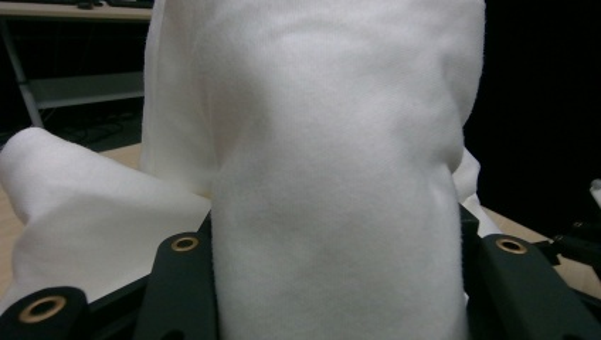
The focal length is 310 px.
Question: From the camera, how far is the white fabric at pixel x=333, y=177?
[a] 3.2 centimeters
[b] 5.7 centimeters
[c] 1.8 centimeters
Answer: [b] 5.7 centimeters

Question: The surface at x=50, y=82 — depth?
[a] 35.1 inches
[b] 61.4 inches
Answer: [b] 61.4 inches

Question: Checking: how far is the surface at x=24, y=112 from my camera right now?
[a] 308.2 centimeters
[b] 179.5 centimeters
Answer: [b] 179.5 centimeters

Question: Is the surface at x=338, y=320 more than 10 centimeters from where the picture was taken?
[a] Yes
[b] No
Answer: [b] No

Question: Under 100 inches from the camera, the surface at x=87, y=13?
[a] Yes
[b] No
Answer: [a] Yes

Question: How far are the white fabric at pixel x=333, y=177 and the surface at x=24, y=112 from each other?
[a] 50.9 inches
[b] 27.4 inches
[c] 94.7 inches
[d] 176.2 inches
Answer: [c] 94.7 inches

